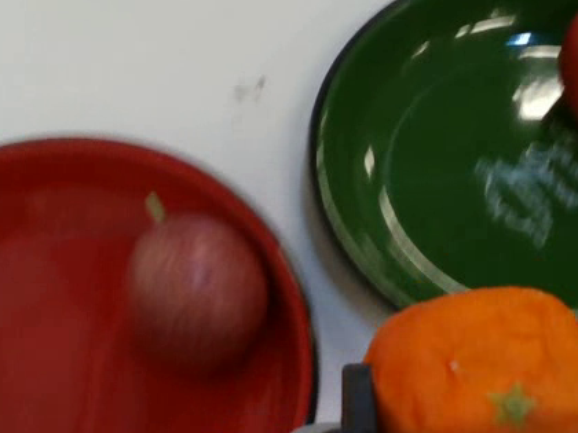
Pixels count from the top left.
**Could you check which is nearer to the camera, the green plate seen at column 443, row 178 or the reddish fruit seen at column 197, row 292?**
the reddish fruit

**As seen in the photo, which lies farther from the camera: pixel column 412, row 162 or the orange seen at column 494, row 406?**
pixel column 412, row 162

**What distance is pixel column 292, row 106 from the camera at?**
447mm

